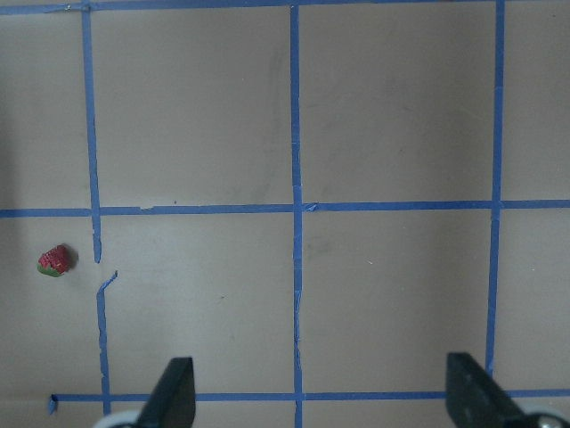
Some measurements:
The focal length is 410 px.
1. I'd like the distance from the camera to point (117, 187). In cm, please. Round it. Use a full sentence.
Measured from the camera, point (117, 187) is 49 cm away.
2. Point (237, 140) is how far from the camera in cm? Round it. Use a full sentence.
The z-distance from the camera to point (237, 140) is 49 cm.
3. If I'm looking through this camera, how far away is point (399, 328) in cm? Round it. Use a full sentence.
The distance between the camera and point (399, 328) comes out to 50 cm.
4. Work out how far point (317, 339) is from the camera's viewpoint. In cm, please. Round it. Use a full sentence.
The estimated depth of point (317, 339) from the camera is 51 cm.
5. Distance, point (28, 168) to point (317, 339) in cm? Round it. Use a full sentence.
The segment joining point (28, 168) and point (317, 339) has a length of 40 cm.
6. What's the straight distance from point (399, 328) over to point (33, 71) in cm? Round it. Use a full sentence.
In the real scene, point (399, 328) and point (33, 71) are separated by 53 cm, point to point.
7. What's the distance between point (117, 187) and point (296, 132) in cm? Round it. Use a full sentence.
Measured point to point, point (117, 187) and point (296, 132) are 22 cm apart.
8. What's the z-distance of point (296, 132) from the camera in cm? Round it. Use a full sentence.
Relative to the camera, point (296, 132) sits at a depth of 48 cm.
